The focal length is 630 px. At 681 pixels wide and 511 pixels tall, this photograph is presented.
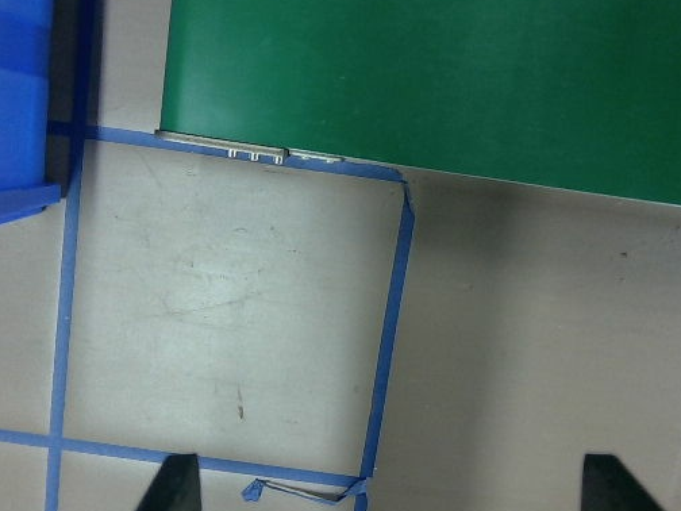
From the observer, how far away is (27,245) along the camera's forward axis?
46.0 cm

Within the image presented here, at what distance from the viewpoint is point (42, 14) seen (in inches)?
16.02

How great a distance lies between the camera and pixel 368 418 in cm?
48.2

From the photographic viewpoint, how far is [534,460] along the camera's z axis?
48.8 centimetres

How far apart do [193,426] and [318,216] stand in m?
0.188

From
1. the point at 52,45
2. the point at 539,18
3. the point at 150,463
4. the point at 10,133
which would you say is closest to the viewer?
the point at 539,18

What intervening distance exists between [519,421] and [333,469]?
149 mm

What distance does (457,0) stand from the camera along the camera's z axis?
1.171ft

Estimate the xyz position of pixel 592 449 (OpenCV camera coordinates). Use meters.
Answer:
(0.195, 0.150, 0.486)

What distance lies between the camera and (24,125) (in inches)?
15.92

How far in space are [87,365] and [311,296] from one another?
0.583ft

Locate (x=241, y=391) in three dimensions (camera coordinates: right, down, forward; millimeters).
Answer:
(-75, 103, 479)

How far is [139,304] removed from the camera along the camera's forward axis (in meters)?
0.467

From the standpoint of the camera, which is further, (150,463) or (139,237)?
(150,463)

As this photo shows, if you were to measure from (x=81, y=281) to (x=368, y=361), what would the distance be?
0.722 feet

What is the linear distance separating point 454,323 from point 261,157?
18.7 cm

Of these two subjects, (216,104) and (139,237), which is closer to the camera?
(216,104)

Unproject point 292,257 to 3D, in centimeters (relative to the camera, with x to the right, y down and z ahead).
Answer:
(-3.5, 0.1, 46.0)

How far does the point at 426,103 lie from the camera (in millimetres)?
367

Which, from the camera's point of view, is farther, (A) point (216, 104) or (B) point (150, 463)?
(B) point (150, 463)

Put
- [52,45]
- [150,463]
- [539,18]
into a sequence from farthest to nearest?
[150,463] → [52,45] → [539,18]

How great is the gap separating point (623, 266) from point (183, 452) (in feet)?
1.202

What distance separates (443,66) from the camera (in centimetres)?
36.4
